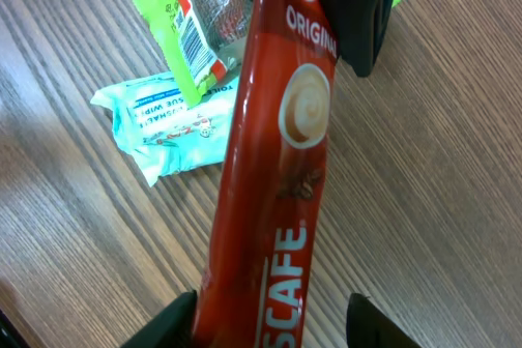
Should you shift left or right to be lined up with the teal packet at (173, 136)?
left

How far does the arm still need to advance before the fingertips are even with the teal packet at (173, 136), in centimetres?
11.9 centimetres

